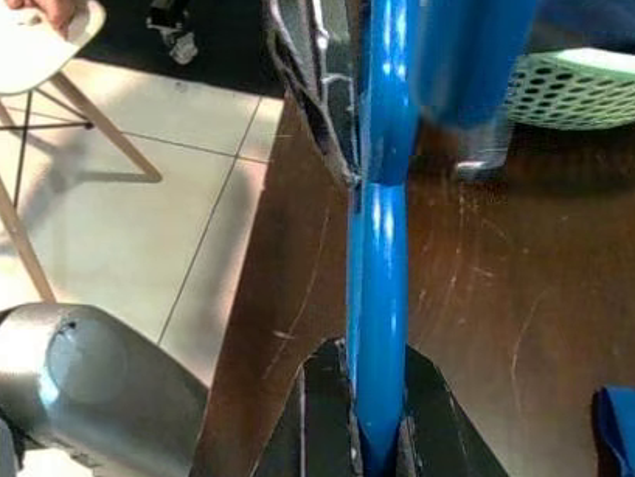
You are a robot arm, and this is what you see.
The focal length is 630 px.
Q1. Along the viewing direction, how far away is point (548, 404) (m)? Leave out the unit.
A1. 0.309

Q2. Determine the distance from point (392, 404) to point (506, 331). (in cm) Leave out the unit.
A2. 27.6

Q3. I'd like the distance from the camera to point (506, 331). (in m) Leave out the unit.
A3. 0.334

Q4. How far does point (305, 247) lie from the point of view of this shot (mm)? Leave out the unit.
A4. 361

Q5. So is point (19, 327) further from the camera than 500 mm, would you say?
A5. No

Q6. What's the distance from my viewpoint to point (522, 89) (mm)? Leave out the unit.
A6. 337

